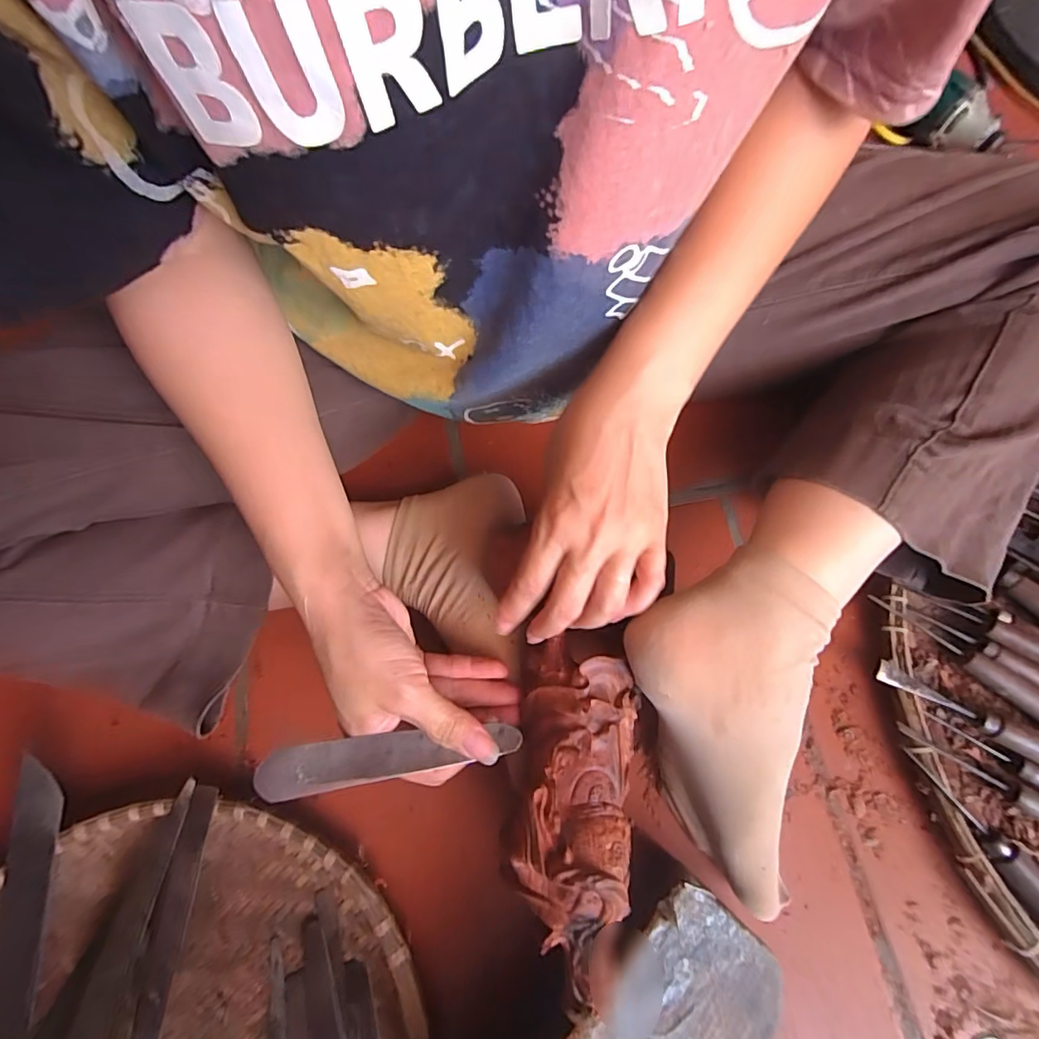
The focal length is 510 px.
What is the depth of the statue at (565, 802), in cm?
27.9
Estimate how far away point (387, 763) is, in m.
0.266
